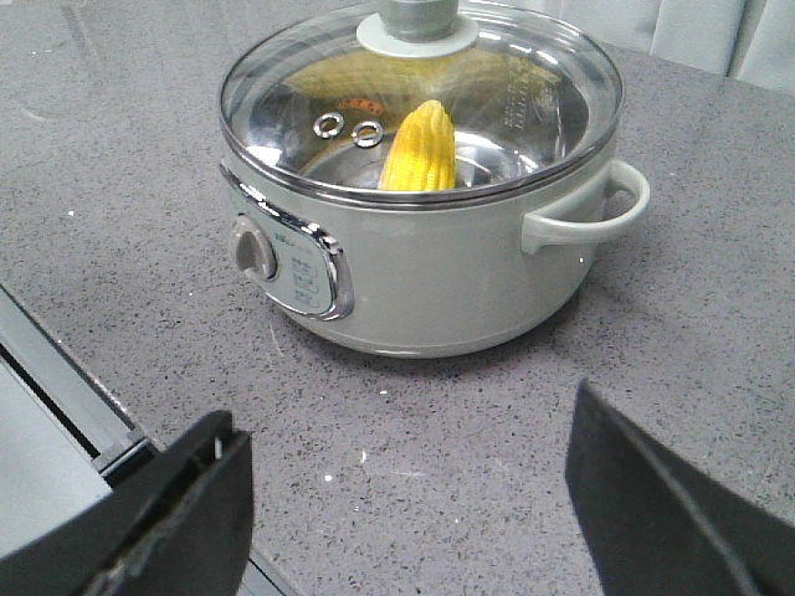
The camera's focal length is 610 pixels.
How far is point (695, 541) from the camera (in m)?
0.07
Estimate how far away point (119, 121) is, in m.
0.64
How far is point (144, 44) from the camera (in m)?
0.77
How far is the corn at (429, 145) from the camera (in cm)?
42.9
